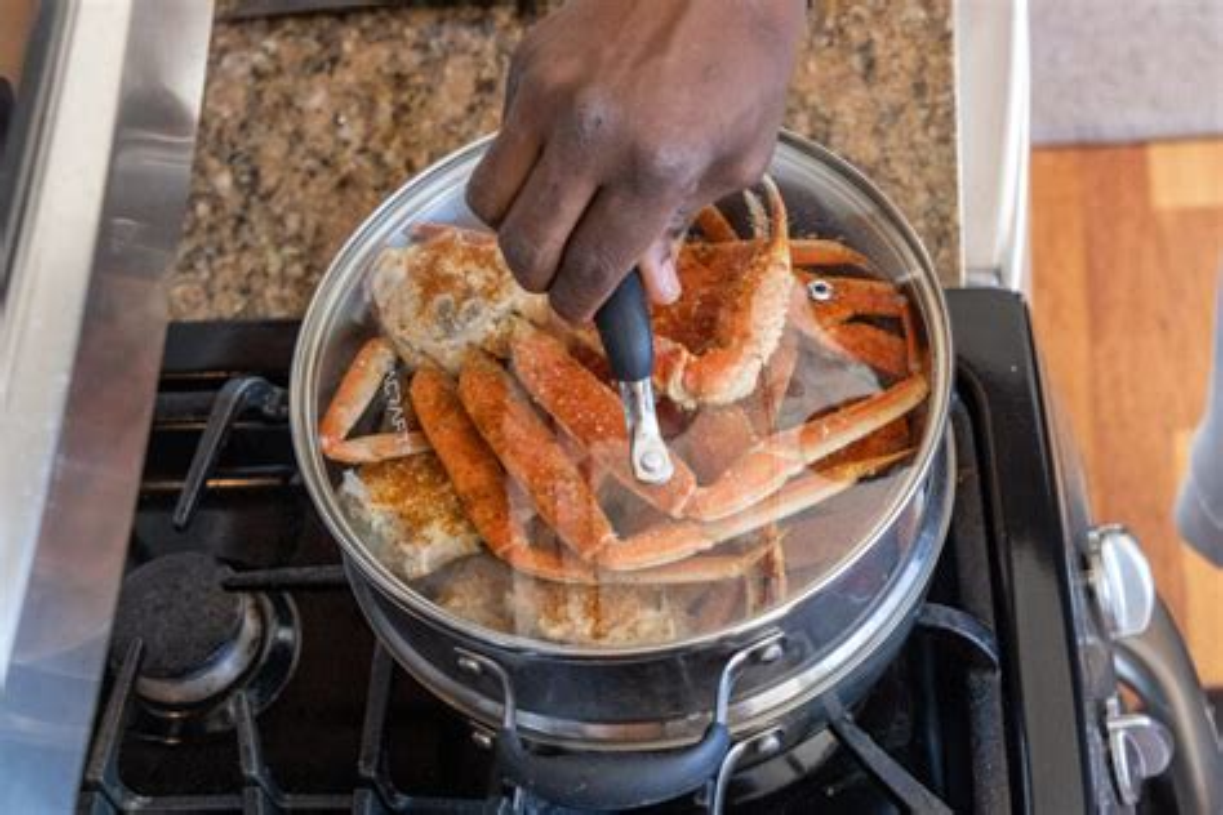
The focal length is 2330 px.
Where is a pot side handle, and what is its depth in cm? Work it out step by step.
Position in the image: (617, 764)
Endpoints: (499, 764), (728, 733)
Size in pixels = sqrt((728 - 499)**2 + (764 - 733)**2) = 231 px
Real size ~ 9.7 cm
Distance = focal length * real size / size in pixels = 2330 * 9.7 / 231 = 97.8 cm
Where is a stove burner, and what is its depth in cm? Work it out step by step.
Position in the image: (202, 646)
Endpoints: (135, 571), (259, 710)
Size in pixels = sqrt((259 - 135)**2 + (710 - 571)**2) = 186 px
Real size ~ 9.0 cm
Distance = focal length * real size / size in pixels = 2330 * 9.0 / 186 = 112.7 cm
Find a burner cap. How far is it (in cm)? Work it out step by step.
Position in the image: (176, 615)
Endpoints: (117, 658), (228, 571)
Size in pixels = sqrt((228 - 117)**2 + (658 - 571)**2) = 141 px
Real size ~ 6.8 cm
Distance = focal length * real size / size in pixels = 2330 * 6.8 / 141 = 112.4 cm
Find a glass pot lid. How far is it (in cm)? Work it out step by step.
Position in the image: (548, 442)
Endpoints: (300, 452), (940, 385)
Size in pixels = sqrt((940 - 300)**2 + (452 - 385)**2) = 643 px
Real size ~ 28.4 cm
Distance = focal length * real size / size in pixels = 2330 * 28.4 / 643 = 102.9 cm
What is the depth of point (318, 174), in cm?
128.8
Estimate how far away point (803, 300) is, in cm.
105.2
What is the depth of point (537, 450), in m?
1.026
